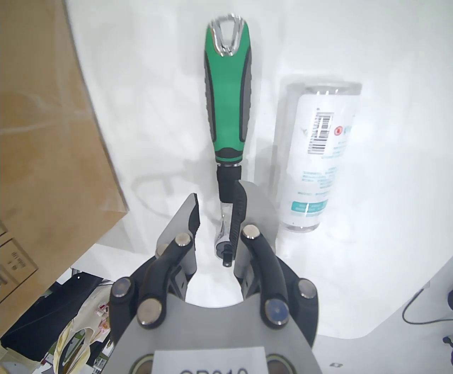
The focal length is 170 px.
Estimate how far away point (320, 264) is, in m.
0.189
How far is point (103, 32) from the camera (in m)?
0.122
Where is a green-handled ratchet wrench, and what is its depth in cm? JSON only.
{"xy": [227, 55], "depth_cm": 9.8}
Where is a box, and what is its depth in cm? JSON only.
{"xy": [62, 196], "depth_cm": 13.9}
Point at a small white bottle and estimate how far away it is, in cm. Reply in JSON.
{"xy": [326, 107], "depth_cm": 8.2}
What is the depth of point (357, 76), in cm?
10.0
